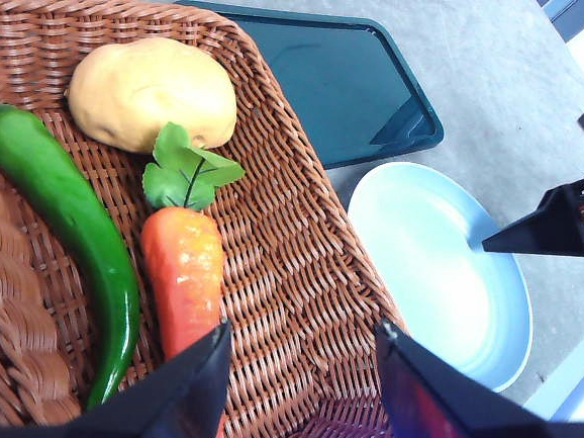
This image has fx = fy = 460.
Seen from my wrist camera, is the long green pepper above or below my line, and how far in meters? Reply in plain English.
Estimate: 0.004 m up.
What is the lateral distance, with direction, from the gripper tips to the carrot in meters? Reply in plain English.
Best guess: 0.061 m left.
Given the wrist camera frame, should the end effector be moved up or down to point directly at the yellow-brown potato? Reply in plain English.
In the picture, up.
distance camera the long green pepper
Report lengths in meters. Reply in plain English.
I'd say 0.220 m.
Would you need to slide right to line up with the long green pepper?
no
